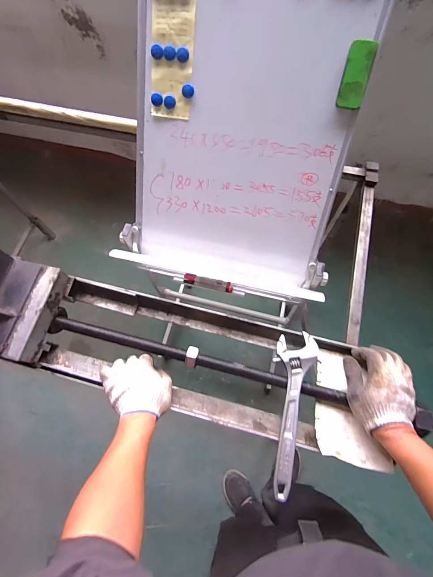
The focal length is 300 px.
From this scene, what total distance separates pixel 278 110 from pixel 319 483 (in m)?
1.324

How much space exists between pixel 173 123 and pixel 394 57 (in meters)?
0.911

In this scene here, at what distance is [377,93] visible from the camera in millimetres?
1182

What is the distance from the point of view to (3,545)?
50.80 inches

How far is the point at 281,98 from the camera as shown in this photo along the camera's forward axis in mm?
652

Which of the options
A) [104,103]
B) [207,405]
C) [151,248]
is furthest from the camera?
[104,103]

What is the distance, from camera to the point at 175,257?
848mm

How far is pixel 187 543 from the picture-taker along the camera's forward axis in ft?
4.121

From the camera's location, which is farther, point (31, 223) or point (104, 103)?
point (31, 223)

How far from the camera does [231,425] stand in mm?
588

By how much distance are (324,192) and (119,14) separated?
3.556 ft

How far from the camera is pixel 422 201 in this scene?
60.25 inches

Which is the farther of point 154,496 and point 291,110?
point 154,496

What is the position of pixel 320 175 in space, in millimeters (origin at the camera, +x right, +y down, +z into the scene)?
(239, -260, 690)

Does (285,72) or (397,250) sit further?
(397,250)

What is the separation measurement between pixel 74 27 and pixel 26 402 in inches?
64.99

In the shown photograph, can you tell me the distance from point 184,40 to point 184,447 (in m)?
1.479

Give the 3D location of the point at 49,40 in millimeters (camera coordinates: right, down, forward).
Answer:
(-731, -1087, 1323)

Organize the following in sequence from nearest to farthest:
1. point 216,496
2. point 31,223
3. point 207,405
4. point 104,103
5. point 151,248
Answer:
point 207,405 → point 151,248 → point 216,496 → point 104,103 → point 31,223

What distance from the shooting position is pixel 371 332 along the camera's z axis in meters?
1.652

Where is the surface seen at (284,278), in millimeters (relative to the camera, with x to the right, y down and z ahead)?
(183, -27, 809)

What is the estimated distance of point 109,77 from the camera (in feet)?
4.470

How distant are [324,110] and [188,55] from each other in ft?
1.036
